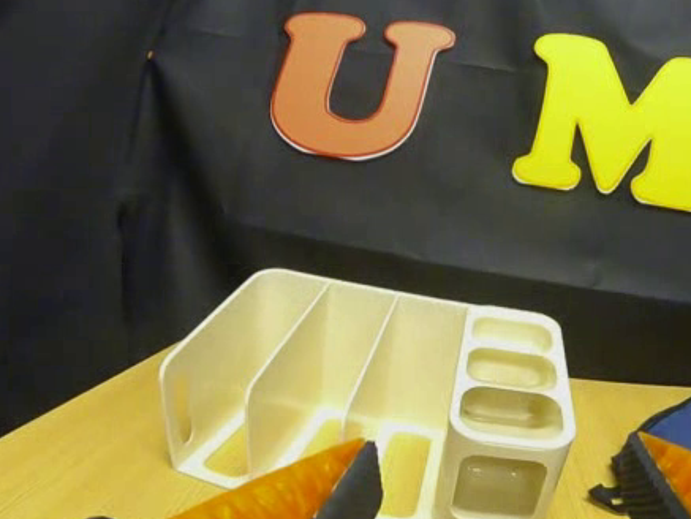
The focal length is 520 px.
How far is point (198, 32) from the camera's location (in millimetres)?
878

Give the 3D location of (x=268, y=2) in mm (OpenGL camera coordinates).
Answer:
(-186, 535, -849)

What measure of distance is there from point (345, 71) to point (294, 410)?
0.62 meters

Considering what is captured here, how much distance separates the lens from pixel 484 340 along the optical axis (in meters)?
0.51

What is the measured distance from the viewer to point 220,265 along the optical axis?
92.5 centimetres

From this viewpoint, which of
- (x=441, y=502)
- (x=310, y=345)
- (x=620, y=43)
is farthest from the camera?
(x=620, y=43)

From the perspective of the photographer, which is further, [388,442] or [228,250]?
[228,250]

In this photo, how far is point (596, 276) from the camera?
75.9 cm

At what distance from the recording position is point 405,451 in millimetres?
547

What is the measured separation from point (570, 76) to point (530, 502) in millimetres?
725

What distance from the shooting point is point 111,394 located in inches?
23.83

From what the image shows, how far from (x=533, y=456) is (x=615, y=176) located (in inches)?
23.09

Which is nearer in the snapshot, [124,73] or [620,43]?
[620,43]

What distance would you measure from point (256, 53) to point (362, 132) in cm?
27.5

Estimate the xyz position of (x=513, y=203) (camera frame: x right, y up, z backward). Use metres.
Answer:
(0.270, 0.104, -0.784)

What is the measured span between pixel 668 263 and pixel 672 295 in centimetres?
6.4

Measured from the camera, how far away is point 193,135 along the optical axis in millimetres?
889

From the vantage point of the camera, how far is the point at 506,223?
788 mm

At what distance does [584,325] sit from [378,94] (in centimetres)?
56.8

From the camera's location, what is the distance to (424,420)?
588 mm

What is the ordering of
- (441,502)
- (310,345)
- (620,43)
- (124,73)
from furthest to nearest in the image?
1. (124,73)
2. (620,43)
3. (310,345)
4. (441,502)

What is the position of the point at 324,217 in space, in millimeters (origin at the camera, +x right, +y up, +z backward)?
(-36, 78, -851)

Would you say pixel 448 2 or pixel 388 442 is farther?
pixel 448 2
